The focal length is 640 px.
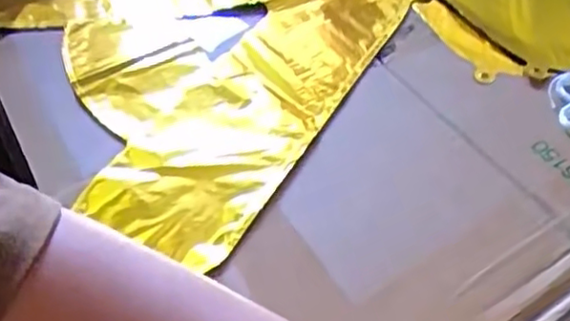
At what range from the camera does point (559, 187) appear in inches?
15.19

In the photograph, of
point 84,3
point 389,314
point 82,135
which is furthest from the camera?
point 84,3

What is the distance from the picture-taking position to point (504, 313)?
335mm

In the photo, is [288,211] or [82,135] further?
[82,135]

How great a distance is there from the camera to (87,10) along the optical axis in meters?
0.571

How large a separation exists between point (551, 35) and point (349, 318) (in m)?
0.283

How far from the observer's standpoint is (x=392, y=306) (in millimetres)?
350

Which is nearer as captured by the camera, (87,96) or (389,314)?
(389,314)

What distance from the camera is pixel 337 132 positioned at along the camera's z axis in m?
0.428

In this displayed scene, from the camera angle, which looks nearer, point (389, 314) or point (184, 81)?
point (389, 314)

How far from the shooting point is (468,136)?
0.424m

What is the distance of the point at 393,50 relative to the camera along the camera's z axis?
0.486 metres

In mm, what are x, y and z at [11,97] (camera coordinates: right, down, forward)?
(-215, -50, 521)

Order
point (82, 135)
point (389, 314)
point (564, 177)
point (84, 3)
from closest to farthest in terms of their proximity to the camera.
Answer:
1. point (389, 314)
2. point (564, 177)
3. point (82, 135)
4. point (84, 3)

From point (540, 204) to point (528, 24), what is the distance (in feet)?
0.620

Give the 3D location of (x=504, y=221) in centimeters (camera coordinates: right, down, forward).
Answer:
(13.0, 3.6, 37.2)

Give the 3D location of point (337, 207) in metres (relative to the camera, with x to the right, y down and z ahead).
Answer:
(0.032, 0.029, 0.393)

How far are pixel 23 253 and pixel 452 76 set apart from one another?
31.8 cm

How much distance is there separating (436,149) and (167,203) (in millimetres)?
175

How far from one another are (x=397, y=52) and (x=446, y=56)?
0.122ft

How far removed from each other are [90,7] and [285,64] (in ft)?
0.672

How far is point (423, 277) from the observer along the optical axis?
35.7cm

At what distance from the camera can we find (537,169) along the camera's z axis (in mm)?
397
